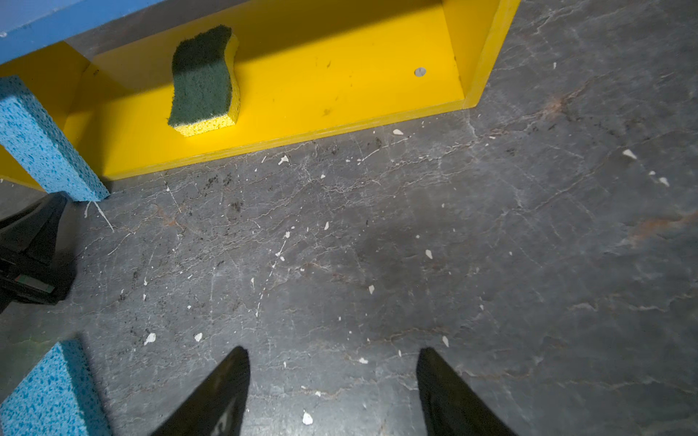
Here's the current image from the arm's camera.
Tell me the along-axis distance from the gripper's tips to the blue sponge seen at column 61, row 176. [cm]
Close to 19.7 centimetres.
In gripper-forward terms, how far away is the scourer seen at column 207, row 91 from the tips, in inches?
Roughly 8.4 inches ahead of the tips.
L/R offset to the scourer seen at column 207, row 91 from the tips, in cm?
12.3 centimetres left, roughly.
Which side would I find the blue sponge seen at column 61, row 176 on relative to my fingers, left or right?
Hmm, left.
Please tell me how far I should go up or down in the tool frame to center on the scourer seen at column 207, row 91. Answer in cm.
Move 8.4 centimetres up.
